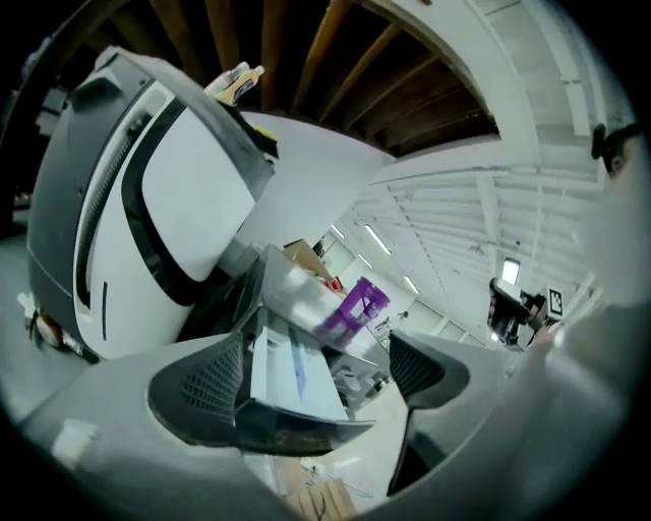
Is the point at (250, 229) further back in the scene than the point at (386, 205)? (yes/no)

no

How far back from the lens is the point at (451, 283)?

Roughly 3.3m.

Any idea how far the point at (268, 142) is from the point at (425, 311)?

The distance is about 7.2m.

